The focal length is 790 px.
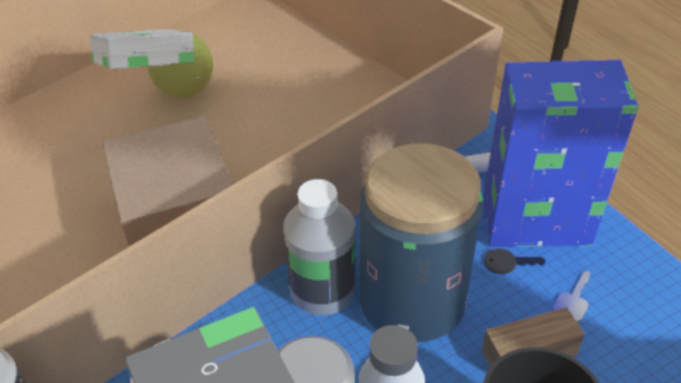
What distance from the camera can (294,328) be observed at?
0.668m

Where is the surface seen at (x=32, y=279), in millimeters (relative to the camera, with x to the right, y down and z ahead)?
(-282, 81, 707)

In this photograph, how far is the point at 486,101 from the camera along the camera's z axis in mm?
817

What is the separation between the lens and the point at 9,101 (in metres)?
0.891

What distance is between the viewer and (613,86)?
0.635 meters

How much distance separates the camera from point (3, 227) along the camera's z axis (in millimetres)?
754

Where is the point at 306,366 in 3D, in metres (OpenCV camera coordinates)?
(-0.021, 0.109, 0.486)

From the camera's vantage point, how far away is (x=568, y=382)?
554 mm

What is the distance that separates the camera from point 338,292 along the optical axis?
662 mm

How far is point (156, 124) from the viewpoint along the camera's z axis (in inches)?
33.88
